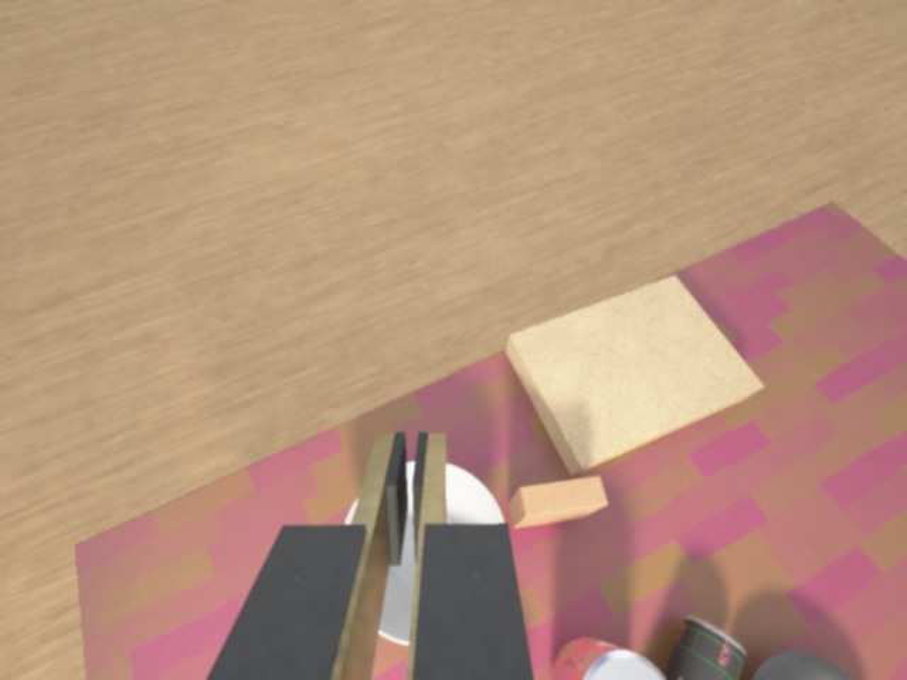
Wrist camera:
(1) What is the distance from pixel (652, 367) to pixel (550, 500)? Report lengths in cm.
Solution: 22.6 centimeters
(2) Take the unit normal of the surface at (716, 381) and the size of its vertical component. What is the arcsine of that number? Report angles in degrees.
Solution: 90°
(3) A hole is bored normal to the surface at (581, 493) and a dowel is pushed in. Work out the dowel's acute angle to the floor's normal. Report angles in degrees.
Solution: 0°
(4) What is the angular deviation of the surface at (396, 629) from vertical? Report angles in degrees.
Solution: 15°
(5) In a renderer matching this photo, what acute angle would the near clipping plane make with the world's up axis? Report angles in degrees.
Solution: 61°
